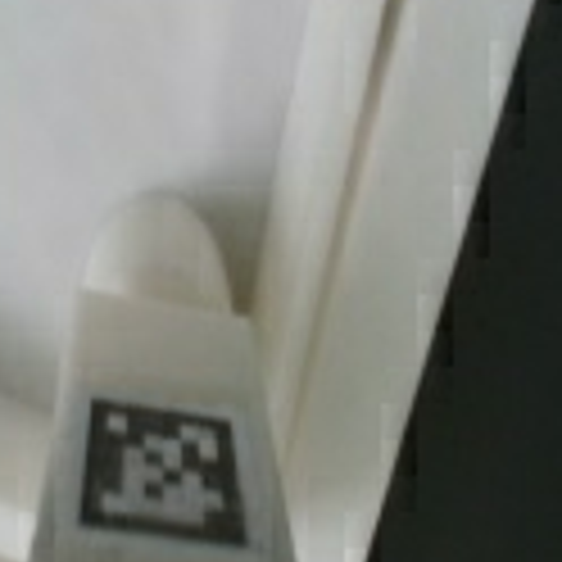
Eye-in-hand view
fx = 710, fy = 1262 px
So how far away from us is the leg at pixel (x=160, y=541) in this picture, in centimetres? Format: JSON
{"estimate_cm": 8.4}

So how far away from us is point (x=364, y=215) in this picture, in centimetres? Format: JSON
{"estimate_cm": 13.3}

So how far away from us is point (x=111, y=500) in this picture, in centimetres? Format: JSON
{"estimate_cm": 8.7}

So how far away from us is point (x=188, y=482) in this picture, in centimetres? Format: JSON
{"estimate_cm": 9.3}

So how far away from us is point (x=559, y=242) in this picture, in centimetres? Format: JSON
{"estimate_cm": 17.2}

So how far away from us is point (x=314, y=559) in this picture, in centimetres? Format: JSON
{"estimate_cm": 14.6}

